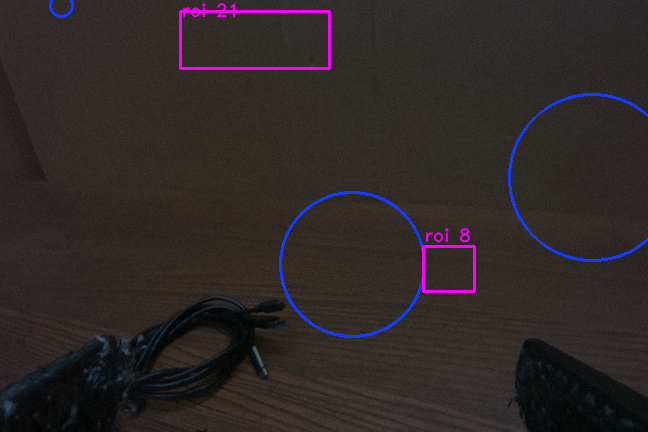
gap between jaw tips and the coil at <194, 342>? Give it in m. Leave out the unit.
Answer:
0.325
